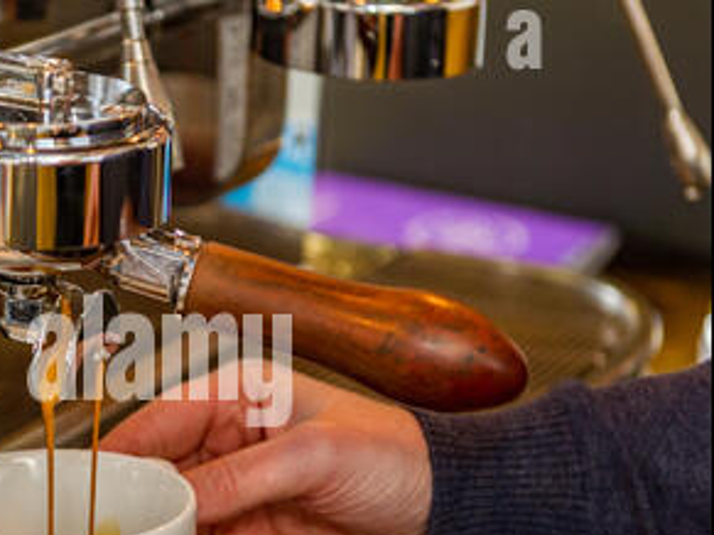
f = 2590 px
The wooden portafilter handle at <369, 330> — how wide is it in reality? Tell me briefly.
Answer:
The wooden portafilter handle at <369, 330> is roughly 30 millimeters across.
